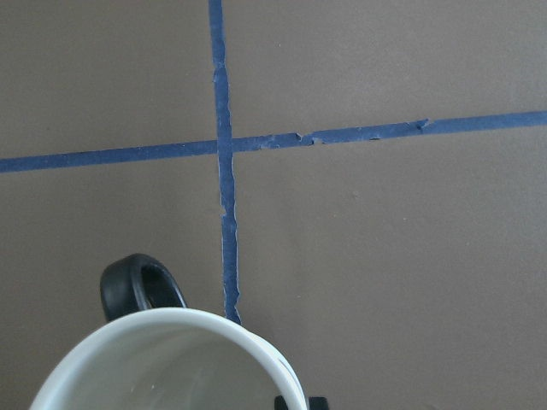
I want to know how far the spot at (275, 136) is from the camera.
26.5 centimeters

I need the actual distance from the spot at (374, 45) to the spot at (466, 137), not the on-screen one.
9.0 centimeters

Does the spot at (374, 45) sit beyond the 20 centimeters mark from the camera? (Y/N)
Y

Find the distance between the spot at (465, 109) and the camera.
26.4 centimeters

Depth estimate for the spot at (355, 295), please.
23.6 centimeters

